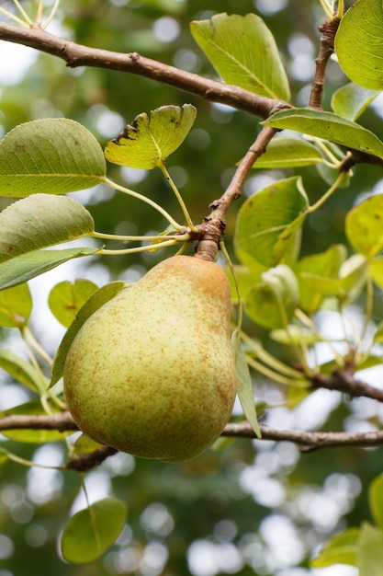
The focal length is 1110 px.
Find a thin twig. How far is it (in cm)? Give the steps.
Position in the image: (230, 197)
Opposite edges: (199, 257), (266, 126)
Size in pixels = √((266 − 199)² + (257 − 126)²) = 147 px
Actual size ≈ 6.2 cm
Distance from the camera = focal length × actual size ÷ size in pixels = 1110 × 6.2 ÷ 147 = 46.8 cm
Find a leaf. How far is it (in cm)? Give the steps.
Position in the image: (244, 384)
Opposite edges: (234, 330), (257, 437)
Size in pixels = √((257 − 234)² + (437 − 330)²) = 109 px
Actual size ≈ 4.6 cm
Distance from the camera = focal length × actual size ÷ size in pixels = 1110 × 4.6 ÷ 109 = 46.8 cm
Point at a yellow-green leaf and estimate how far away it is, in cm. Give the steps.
Position in the image: (243, 52)
Opposite edges: (196, 20), (289, 94)
Size in pixels = √((289 − 196)² + (94 − 20)²) = 119 px
Actual size ≈ 6.1 cm
Distance from the camera = focal length × actual size ÷ size in pixels = 1110 × 6.1 ÷ 119 = 56.9 cm
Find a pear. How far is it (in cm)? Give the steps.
Position in the image: (157, 364)
Opposite edges: (120, 449), (201, 259)
Size in pixels = √((201 − 120)² + (449 − 259)²) = 207 px
Actual size ≈ 7.9 cm
Distance from the camera = focal length × actual size ÷ size in pixels = 1110 × 7.9 ÷ 207 = 42.4 cm
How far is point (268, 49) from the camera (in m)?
0.56
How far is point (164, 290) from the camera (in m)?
0.45
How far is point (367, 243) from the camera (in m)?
0.68
